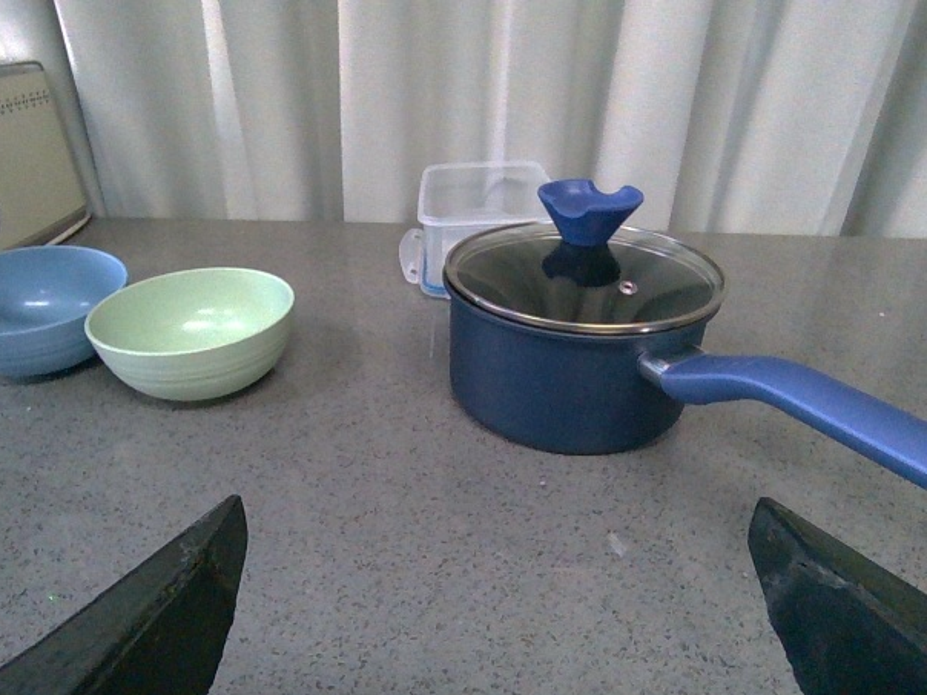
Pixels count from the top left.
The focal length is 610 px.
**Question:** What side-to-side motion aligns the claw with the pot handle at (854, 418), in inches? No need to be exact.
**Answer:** Best guess: 6 in right.

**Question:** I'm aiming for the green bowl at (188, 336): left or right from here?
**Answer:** For the green bowl at (188, 336), it's left.

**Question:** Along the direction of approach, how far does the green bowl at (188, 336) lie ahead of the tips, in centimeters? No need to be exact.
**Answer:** Close to 35 cm.

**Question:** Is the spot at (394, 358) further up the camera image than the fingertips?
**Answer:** Yes.

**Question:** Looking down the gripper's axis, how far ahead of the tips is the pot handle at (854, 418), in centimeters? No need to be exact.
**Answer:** 12 cm.

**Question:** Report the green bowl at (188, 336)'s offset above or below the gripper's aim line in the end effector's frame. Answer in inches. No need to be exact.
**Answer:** Shift 6 in down.

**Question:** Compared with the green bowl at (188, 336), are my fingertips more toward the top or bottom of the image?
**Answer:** The fingertips are nearer the bottom of the image than the green bowl at (188, 336).

